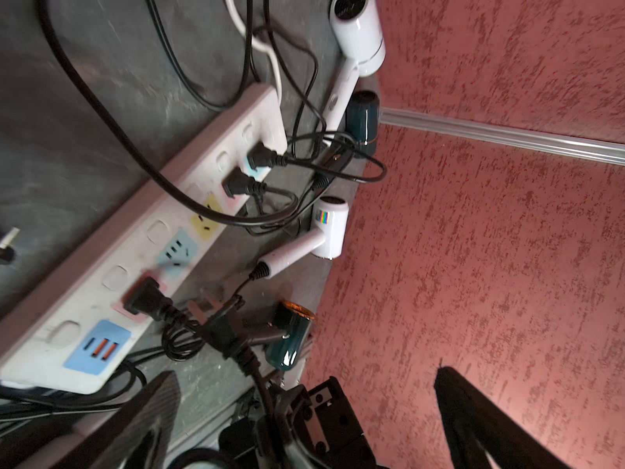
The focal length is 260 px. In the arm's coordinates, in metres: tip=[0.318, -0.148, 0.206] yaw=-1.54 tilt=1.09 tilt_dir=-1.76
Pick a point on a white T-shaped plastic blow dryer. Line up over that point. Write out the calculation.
White T-shaped plastic blow dryer: at (354, 17)
Where the gripper would land: (39, 223)
Error right in the picture ≈ 0.399 m
Error up in the picture ≈ 0.096 m
Picture right, in the arm's axes = (cos(yaw), sin(yaw)) = (cos(-1.54), sin(-1.54)) = (0.031, -1.000)
Picture up, in the arm's axes = (-sin(yaw), cos(yaw)) = (1.000, 0.031)
Move = error right * picture right + error up * picture up = 0.399 * (0.031, -1.000) + 0.096 * (1.000, 0.031) = (0.108, -0.396) m
Target = tip + move = (0.318, -0.148) + (0.108, -0.396) = (0.426, -0.544) m
Length of the move = sqrt(0.108^2 + (-0.396)^2) = 0.410 m
Lined up to begin with (within 0.02 m)? 0.410 >= 0.02, so no
